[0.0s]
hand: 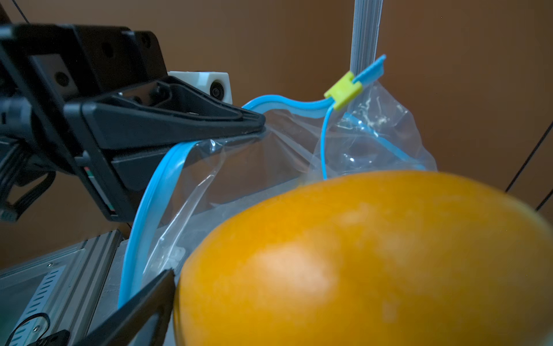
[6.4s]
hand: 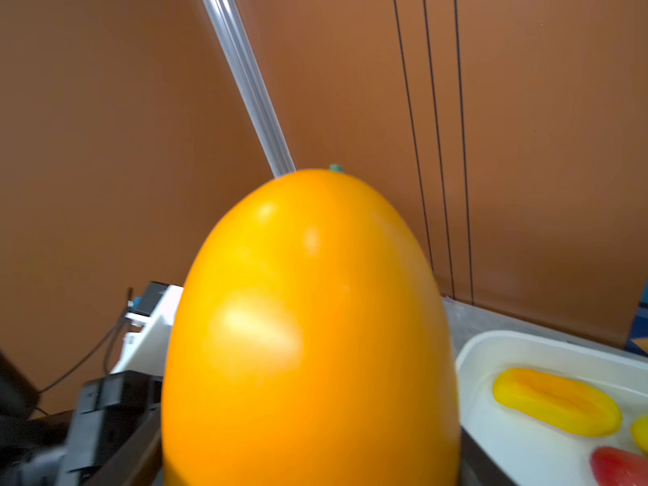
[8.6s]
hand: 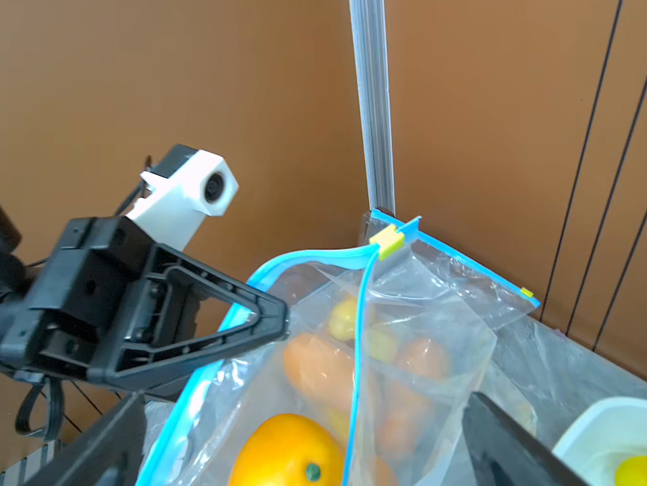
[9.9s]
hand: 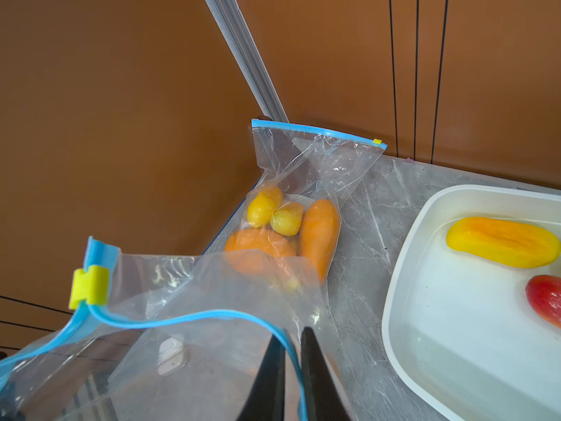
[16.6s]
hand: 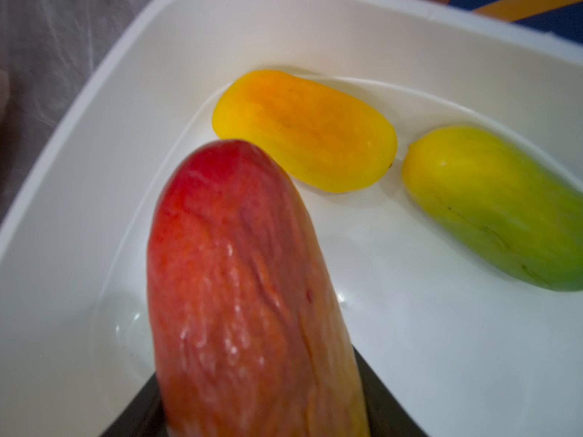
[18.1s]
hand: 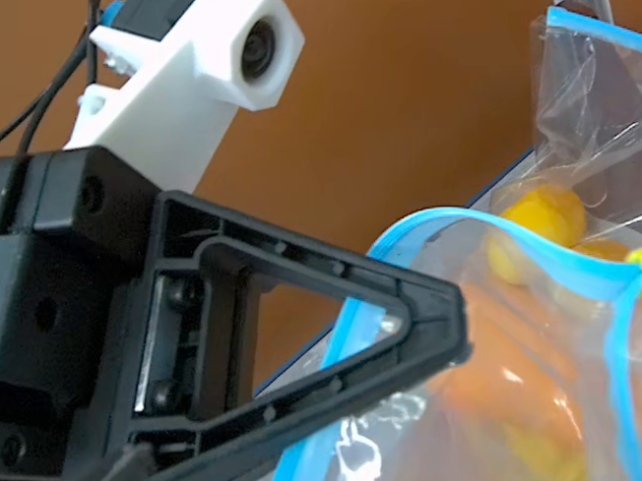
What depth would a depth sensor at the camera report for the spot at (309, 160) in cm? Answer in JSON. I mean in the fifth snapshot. {"value_cm": 15.5}
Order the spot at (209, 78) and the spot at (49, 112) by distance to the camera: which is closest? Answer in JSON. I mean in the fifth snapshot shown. {"value": "spot at (209, 78)"}
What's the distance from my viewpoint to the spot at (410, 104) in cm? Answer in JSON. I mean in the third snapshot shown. {"value_cm": 59.3}
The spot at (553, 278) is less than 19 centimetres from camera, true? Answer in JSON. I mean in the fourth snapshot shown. {"value": false}
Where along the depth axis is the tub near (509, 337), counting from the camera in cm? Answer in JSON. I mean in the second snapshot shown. {"value_cm": 43.1}
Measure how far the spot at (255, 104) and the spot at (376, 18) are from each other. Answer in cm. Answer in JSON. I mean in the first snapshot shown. {"value_cm": 49.4}
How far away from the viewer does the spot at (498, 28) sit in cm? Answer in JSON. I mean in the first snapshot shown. {"value_cm": 27.9}
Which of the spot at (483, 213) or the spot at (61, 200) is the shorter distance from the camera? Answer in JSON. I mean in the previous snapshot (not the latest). {"value": "spot at (61, 200)"}
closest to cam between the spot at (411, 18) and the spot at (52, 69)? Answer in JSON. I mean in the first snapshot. {"value": "spot at (52, 69)"}
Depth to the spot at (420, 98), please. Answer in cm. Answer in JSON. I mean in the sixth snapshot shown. {"value_cm": 64.2}
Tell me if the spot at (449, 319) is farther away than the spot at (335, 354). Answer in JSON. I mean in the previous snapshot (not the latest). {"value": true}
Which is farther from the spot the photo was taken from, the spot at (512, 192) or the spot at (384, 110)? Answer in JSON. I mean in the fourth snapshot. {"value": "spot at (384, 110)"}
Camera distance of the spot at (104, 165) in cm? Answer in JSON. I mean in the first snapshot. {"value_cm": 9.9}
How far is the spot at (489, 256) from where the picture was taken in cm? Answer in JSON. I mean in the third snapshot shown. {"value_cm": 60.6}
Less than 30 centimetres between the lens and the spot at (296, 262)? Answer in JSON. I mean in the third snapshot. {"value": true}
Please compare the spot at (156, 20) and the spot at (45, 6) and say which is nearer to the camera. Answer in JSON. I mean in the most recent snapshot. {"value": "spot at (156, 20)"}
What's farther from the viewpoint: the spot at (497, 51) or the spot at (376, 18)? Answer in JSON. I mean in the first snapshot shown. {"value": "spot at (376, 18)"}
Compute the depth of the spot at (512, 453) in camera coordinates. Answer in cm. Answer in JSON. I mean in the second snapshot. {"value_cm": 38.7}
